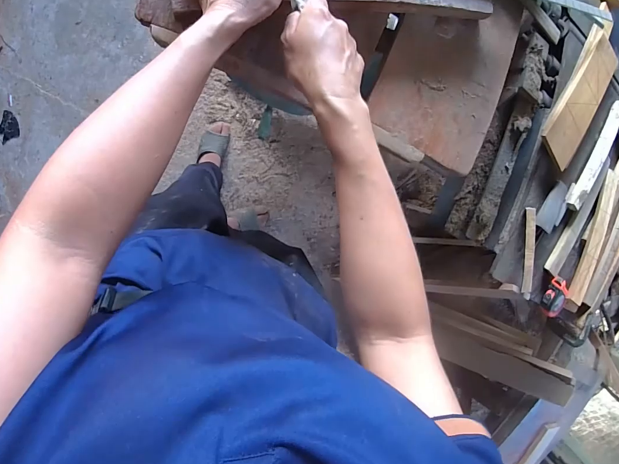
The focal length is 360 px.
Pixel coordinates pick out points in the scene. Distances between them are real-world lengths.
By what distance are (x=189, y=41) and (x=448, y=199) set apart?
1.797ft

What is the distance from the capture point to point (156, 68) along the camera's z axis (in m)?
0.214

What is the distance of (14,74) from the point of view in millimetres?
914

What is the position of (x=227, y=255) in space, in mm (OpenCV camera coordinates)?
(-84, 24, 366)

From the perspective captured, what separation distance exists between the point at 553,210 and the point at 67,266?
2.254 feet

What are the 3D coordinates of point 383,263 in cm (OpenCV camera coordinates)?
(6.0, 2.5, 28.7)

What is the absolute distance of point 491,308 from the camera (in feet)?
5.093

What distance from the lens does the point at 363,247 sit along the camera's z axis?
0.291 metres

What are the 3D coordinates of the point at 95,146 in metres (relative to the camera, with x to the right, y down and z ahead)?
(-0.120, -0.049, 0.175)

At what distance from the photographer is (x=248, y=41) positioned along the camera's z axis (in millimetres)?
368

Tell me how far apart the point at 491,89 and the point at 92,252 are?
0.498 metres

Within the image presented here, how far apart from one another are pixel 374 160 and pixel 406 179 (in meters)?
1.045

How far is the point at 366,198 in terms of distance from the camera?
0.288 meters

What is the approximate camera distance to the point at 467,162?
17.39 inches

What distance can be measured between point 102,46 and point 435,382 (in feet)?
4.441

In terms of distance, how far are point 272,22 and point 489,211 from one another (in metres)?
0.477

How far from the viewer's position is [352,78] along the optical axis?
0.293 m

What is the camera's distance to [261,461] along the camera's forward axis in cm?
13.2
